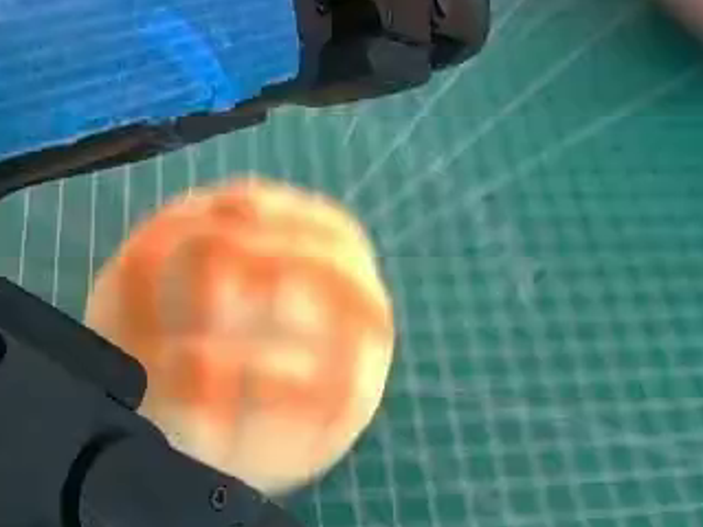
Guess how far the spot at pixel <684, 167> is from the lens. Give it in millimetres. approximately 285 millimetres
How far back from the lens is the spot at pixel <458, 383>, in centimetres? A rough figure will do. approximately 23 centimetres
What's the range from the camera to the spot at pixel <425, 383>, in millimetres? approximately 231 millimetres
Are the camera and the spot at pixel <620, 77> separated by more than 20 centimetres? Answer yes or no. yes
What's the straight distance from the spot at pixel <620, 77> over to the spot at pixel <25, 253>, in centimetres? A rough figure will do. approximately 20 centimetres
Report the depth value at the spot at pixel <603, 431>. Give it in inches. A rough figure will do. approximately 9 inches
